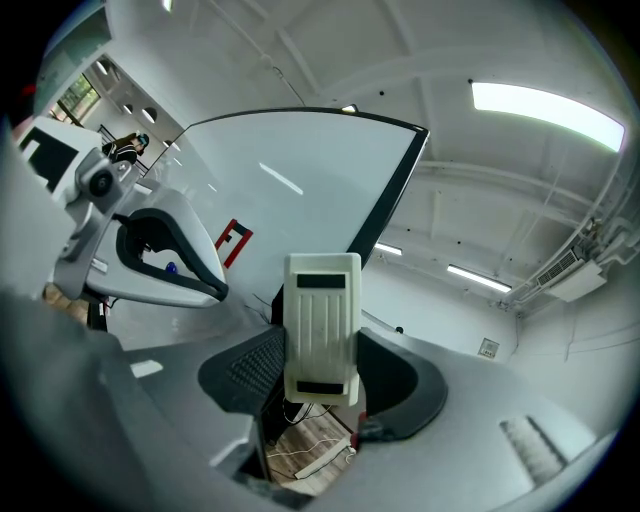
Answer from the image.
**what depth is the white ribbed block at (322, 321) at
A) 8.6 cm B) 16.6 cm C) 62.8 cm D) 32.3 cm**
A

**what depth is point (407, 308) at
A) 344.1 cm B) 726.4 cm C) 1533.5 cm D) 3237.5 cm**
A

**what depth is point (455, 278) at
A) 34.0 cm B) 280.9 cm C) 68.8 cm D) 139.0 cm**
B

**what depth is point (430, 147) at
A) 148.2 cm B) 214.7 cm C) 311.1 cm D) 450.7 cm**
A

